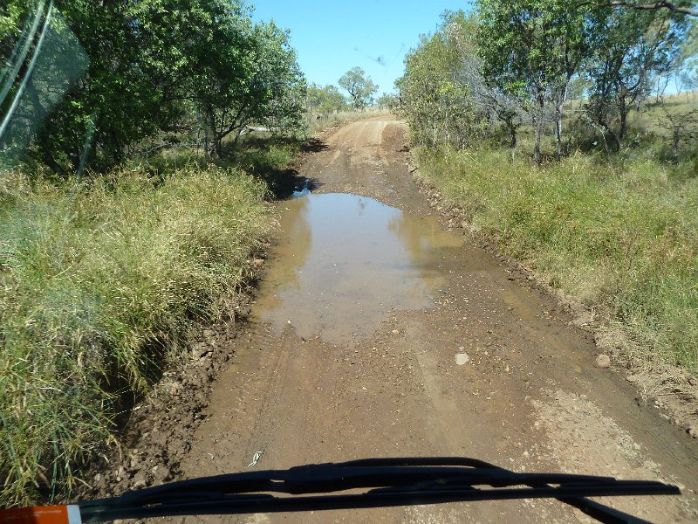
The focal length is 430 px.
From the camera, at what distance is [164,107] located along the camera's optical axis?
11.5 meters

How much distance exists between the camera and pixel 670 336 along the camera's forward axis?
4547mm

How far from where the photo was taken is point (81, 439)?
3.33m

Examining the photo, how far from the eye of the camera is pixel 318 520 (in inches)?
118

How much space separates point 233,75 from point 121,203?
21.6ft

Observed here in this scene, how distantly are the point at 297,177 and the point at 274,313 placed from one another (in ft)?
35.4

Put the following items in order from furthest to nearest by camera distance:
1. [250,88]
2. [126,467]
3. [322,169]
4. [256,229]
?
[322,169] > [250,88] > [256,229] > [126,467]

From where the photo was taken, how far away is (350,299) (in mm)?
6586

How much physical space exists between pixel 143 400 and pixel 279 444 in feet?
4.72

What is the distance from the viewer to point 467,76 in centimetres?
1445

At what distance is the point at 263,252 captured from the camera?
8.58 metres

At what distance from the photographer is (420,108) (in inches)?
678

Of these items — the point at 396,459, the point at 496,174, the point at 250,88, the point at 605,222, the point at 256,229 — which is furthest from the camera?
the point at 250,88

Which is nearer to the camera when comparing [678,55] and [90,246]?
[90,246]

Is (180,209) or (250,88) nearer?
(180,209)

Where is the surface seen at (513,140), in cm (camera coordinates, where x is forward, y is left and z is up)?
(1444, -547, 405)

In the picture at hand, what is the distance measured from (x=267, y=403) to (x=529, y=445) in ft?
7.91

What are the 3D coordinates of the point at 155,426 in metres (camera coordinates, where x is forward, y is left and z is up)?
(3.85, 1.72, -1.46)

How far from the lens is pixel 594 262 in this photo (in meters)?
6.39

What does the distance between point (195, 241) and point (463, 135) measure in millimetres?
12480

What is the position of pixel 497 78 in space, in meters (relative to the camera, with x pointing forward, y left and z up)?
(13.02, -4.47, 5.51)

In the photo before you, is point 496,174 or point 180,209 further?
point 496,174

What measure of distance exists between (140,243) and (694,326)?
20.8 feet
